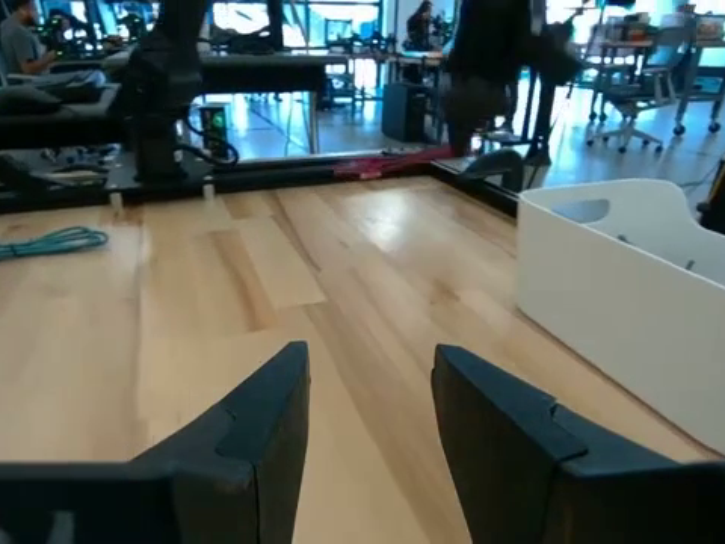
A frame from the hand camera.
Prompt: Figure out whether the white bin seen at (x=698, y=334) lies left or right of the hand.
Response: right

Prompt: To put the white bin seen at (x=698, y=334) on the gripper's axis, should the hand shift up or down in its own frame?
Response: down

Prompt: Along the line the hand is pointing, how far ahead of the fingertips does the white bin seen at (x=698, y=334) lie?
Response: 10.9 centimetres

